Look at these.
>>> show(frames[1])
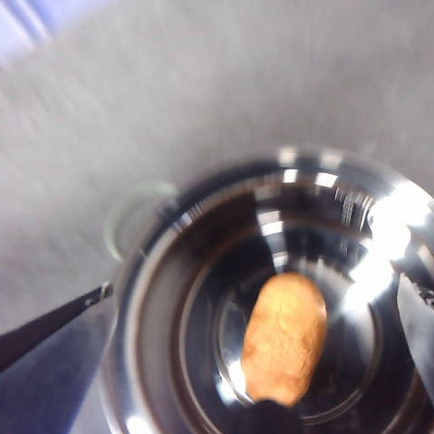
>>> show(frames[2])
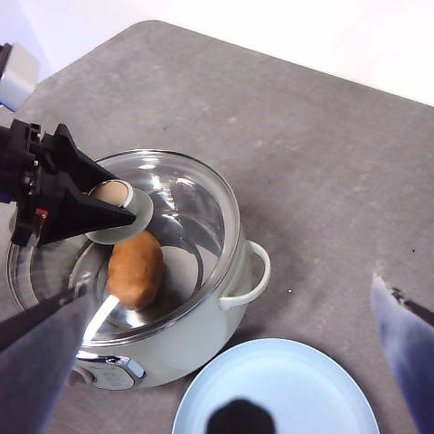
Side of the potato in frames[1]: right.
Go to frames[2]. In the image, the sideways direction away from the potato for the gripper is right.
